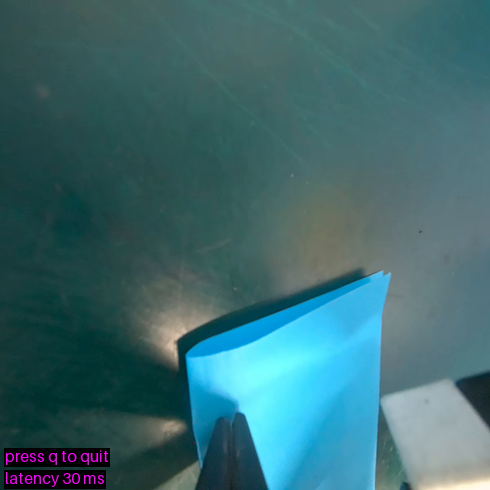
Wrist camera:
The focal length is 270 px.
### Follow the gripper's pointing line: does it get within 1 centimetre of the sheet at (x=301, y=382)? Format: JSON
{"result": false}

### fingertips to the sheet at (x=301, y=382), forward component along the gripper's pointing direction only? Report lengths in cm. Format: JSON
{"result_cm": 1.2}

